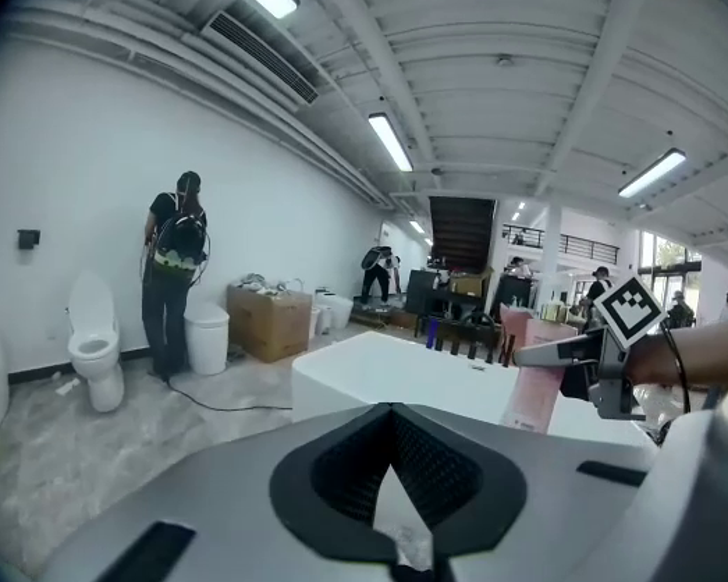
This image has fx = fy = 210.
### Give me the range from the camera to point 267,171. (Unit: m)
2.42

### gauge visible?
Nope.

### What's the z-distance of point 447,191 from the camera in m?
3.47

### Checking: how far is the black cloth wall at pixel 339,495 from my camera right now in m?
Not in the image.

